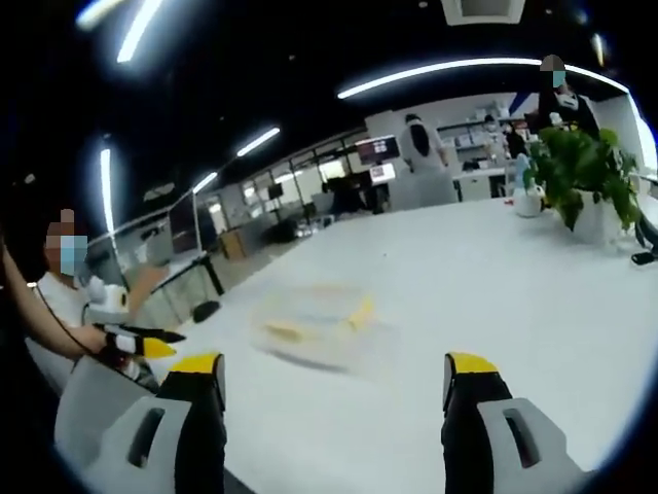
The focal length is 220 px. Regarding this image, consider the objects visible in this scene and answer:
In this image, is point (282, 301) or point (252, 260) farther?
point (252, 260)

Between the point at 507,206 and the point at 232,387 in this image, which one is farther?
the point at 507,206

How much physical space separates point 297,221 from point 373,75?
3.54 meters

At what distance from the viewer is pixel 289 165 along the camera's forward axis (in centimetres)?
503.9

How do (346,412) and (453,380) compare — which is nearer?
(453,380)

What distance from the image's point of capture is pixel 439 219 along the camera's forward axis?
2.566 feet

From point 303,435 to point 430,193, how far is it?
2.07 meters

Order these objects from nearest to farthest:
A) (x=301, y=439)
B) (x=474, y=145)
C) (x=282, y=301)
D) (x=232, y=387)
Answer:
(x=301, y=439), (x=232, y=387), (x=282, y=301), (x=474, y=145)

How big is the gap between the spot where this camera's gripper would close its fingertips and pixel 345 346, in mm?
191

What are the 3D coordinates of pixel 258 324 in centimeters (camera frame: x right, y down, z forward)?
(-15.6, 15.0, 42.6)

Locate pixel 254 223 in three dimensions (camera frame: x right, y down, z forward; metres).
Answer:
(-1.787, -0.681, 4.753)

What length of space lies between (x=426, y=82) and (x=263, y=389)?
18.016 feet

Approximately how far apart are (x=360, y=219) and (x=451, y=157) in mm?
2258

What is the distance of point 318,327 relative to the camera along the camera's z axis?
365mm

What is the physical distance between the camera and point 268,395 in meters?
0.24

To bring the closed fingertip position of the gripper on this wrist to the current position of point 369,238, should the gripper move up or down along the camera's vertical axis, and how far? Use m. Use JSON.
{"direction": "up", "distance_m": 0.112}

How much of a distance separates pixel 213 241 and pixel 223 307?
4884 millimetres

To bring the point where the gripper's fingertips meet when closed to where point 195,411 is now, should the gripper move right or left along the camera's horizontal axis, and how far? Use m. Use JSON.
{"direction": "left", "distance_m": 0.061}

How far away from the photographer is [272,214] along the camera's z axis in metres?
4.93

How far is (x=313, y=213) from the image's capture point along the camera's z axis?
4.97m

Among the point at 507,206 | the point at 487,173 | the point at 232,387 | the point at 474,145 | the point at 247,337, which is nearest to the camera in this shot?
the point at 232,387

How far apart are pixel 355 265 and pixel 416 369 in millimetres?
396

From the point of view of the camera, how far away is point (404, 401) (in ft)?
0.60

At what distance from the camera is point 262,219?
15.912ft

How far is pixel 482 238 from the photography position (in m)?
0.49

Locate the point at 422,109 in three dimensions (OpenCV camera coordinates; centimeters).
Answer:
(200.1, -321.3, 379.3)

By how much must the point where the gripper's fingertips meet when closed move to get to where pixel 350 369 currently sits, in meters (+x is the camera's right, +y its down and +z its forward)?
(0.012, 0.095, 0.126)
